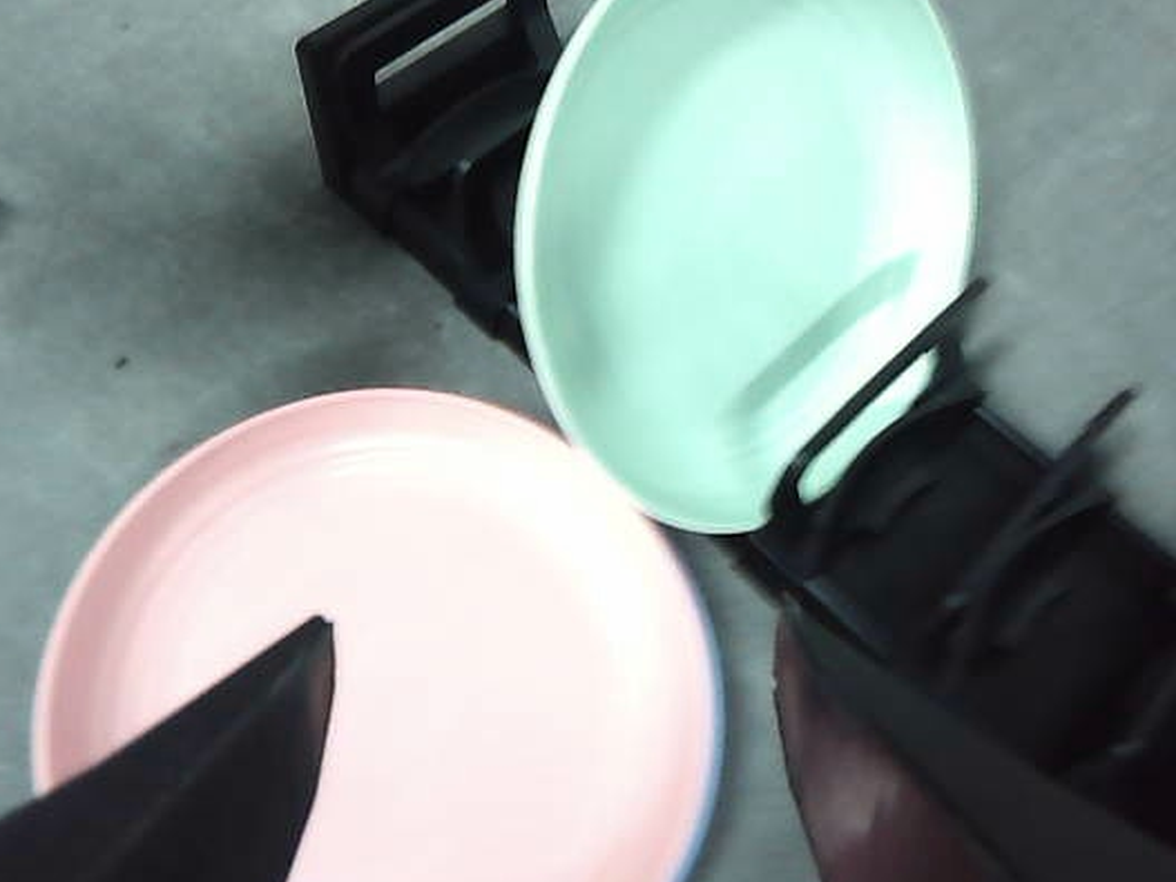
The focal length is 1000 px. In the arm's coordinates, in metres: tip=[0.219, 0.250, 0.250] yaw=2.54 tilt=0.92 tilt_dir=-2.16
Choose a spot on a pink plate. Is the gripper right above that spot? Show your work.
Pink plate: pixel (380, 653)
Spot straight below the gripper: (550, 871)
Gap right in the picture: about -0.058 m
Gap up in the picture: about 0.066 m
Picture right, in the arm's axes = (cos(yaw), sin(yaw)) = (cos(2.54), sin(2.54)) = (-0.824, 0.566)
Picture up, in the arm's axes = (-sin(yaw), cos(yaw)) = (-0.566, -0.824)
Move = gap right * picture right + gap up * picture up = -0.058 * (-0.824, 0.566) + 0.066 * (-0.566, -0.824) = (0.010, -0.087) m
Goal = tip + move = (0.219, 0.250) + (0.010, -0.087) = (0.229, 0.163) m
Distance to move = sqrt(0.010^2 + (-0.087)^2) = 0.088 m
Lined up (within 0.02 m)? 0.088 >= 0.02, so no
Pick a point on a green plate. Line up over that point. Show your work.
Green plate: pixel (748, 211)
Spot straight below the gripper: (550, 871)
Gap right in the picture: about 0.066 m
Gap up in the picture: about 0.203 m
Picture right, in the arm's axes = (cos(yaw), sin(yaw)) = (cos(2.54), sin(2.54)) = (-0.824, 0.566)
Picture up, in the arm's axes = (-sin(yaw), cos(yaw)) = (-0.566, -0.824)
Move = gap right * picture right + gap up * picture up = 0.066 * (-0.824, 0.566) + 0.203 * (-0.566, -0.824) = (-0.169, -0.130) m
Goal = tip + move = (0.219, 0.250) + (-0.169, -0.130) = (0.050, 0.120) m
Distance to move = sqrt((-0.169)^2 + (-0.130)^2) = 0.213 m
Lined up before moving (within 0.02 m)? 0.213 >= 0.02, so no
